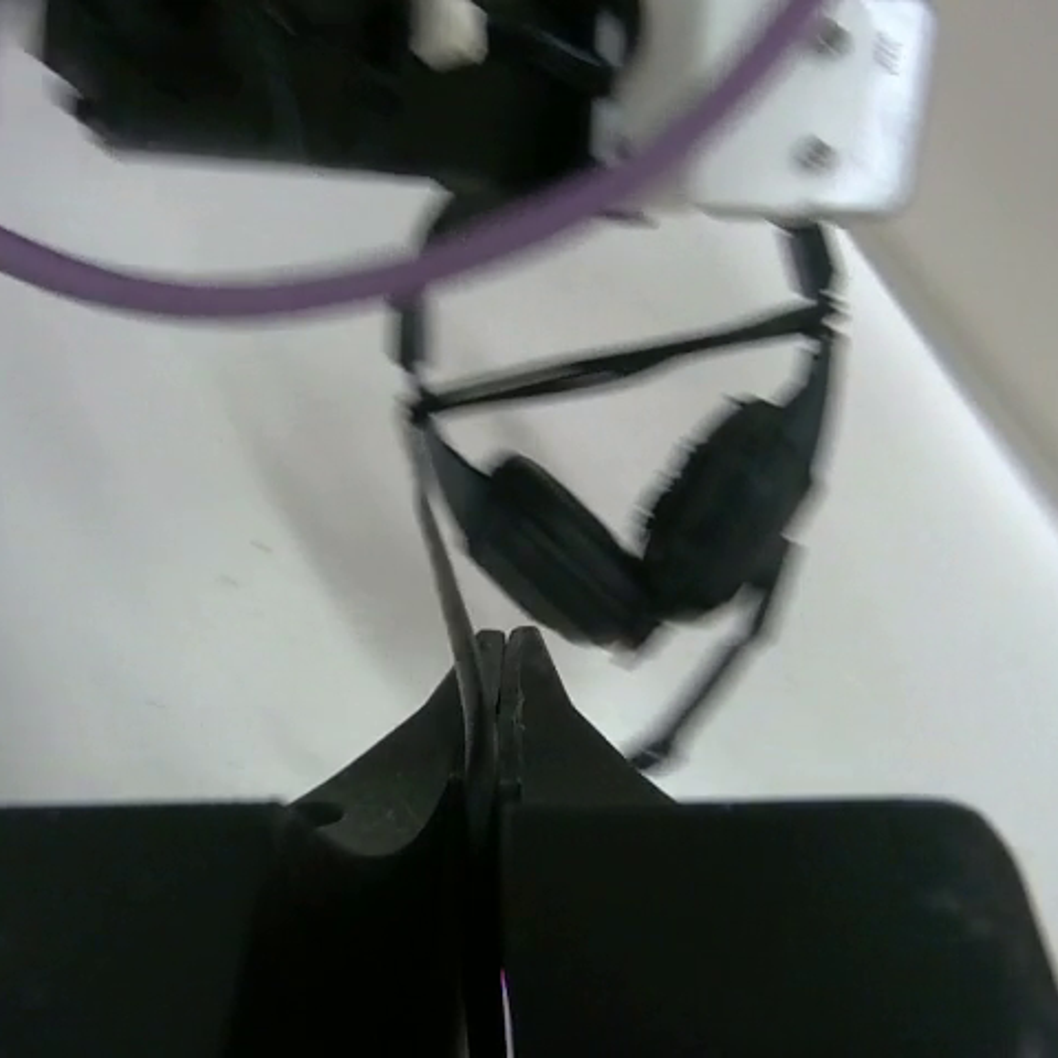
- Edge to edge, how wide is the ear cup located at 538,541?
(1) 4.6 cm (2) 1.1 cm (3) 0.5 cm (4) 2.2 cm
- (1)
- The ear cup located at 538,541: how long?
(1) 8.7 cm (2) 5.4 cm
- (1)
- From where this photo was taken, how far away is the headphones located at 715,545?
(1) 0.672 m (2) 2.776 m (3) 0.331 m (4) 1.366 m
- (3)
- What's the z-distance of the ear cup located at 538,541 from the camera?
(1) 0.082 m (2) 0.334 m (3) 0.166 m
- (2)
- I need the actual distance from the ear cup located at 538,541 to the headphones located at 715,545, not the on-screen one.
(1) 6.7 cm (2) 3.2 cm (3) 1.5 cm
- (1)
